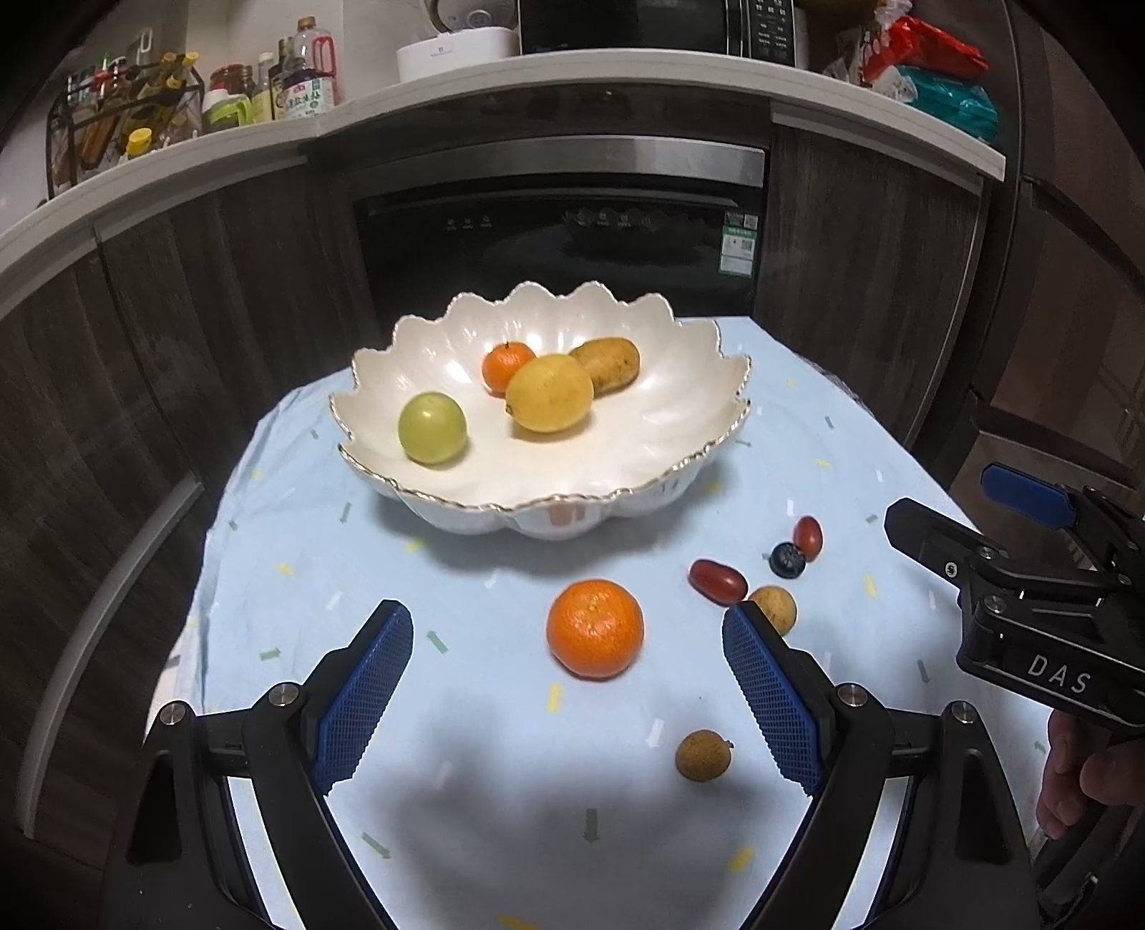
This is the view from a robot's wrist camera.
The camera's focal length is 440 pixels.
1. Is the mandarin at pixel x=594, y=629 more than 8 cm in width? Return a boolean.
False
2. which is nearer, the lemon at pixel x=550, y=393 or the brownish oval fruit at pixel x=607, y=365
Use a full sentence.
Of the lemon at pixel x=550, y=393 and the brownish oval fruit at pixel x=607, y=365, nearest the camera position is the lemon.
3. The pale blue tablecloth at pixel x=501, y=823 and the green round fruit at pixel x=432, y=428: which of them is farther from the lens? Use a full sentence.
Looking at the pale blue tablecloth at pixel x=501, y=823 and the green round fruit at pixel x=432, y=428, the one further back is the green round fruit.
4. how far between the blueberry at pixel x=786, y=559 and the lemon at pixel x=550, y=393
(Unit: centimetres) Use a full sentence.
A straight line from the blueberry at pixel x=786, y=559 to the lemon at pixel x=550, y=393 would be 18.0 cm long.
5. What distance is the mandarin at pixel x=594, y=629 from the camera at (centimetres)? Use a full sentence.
The range from the camera to the mandarin at pixel x=594, y=629 is 18.1 cm.
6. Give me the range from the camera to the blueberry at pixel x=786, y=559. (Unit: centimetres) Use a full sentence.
Along the camera's viewing axis, the blueberry at pixel x=786, y=559 is 22.5 cm out.
